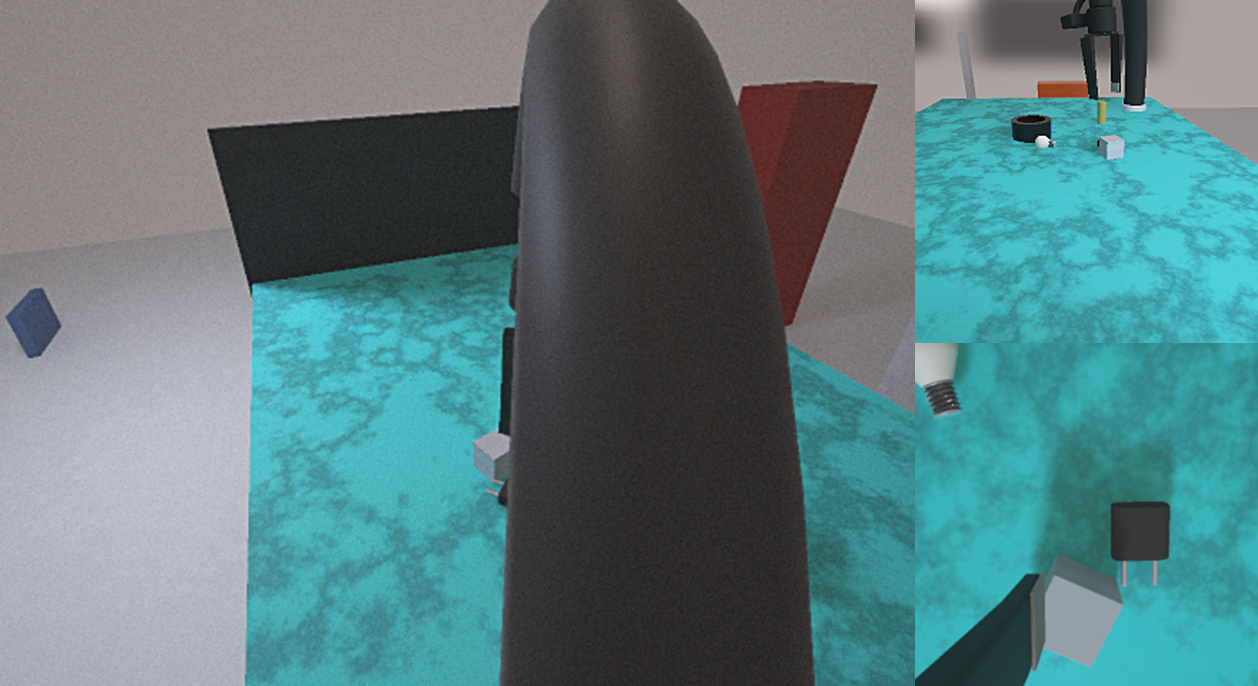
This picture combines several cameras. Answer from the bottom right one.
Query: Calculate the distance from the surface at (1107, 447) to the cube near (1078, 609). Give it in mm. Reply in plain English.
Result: The straight-line distance between the surface at (1107, 447) and the cube near (1078, 609) is 97 mm.
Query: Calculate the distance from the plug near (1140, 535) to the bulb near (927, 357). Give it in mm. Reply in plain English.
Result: The straight-line distance between the plug near (1140, 535) and the bulb near (927, 357) is 147 mm.
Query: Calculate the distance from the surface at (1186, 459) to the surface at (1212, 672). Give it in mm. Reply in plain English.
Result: The straight-line distance between the surface at (1186, 459) and the surface at (1212, 672) is 147 mm.
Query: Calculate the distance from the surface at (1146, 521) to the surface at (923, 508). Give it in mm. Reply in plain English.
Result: The straight-line distance between the surface at (1146, 521) and the surface at (923, 508) is 135 mm.
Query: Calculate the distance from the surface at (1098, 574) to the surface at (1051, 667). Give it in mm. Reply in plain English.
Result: The straight-line distance between the surface at (1098, 574) and the surface at (1051, 667) is 74 mm.
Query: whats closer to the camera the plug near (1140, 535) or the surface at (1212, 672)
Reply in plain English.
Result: Of the plug near (1140, 535) and the surface at (1212, 672), the one in front from the camera's view is the plug near (1140, 535).
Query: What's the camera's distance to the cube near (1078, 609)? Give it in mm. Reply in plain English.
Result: The camera sees the cube near (1078, 609) at a depth of 237 mm.
